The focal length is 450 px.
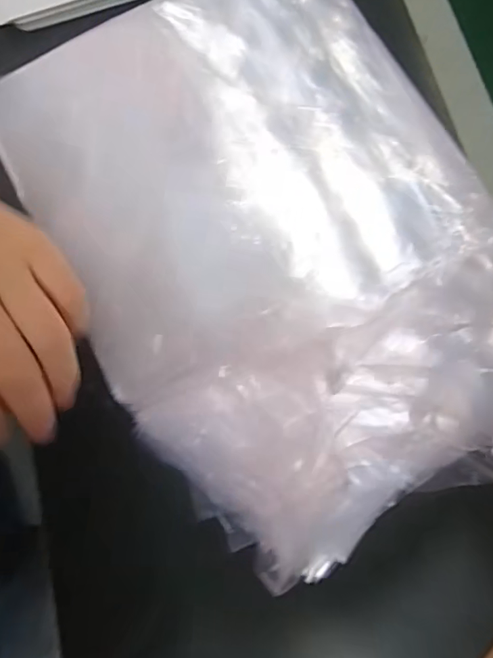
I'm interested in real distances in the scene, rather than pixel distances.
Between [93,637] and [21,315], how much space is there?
0.202 m

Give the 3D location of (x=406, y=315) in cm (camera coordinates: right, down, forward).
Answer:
(9.1, -1.1, 25.4)

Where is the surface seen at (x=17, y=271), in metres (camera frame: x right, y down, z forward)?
(-0.099, -0.027, 0.195)

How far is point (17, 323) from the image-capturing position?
0.193 meters

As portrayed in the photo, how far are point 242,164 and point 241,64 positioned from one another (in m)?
0.068

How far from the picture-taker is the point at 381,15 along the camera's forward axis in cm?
28.8

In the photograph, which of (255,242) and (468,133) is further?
(468,133)

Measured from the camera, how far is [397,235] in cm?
24.4

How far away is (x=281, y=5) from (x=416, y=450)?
0.296m

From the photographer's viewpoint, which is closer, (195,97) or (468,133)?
(195,97)

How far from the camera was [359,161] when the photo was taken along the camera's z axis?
0.246 metres

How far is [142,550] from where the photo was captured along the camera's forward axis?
0.329 metres

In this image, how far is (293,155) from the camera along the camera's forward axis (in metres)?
0.247

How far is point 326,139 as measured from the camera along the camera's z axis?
0.805 feet

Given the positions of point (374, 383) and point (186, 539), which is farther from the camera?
point (186, 539)

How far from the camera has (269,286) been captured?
248 millimetres

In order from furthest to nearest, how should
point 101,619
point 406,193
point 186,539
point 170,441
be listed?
point 186,539 → point 101,619 → point 170,441 → point 406,193

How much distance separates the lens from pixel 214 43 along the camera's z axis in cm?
25.4

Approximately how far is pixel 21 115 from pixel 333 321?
0.244 m

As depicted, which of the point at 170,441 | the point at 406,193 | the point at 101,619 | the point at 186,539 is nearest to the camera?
the point at 406,193

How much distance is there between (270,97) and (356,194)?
7.9 cm

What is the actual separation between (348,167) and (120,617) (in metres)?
0.296

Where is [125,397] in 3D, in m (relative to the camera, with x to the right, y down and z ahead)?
(-0.069, 0.035, 0.271)
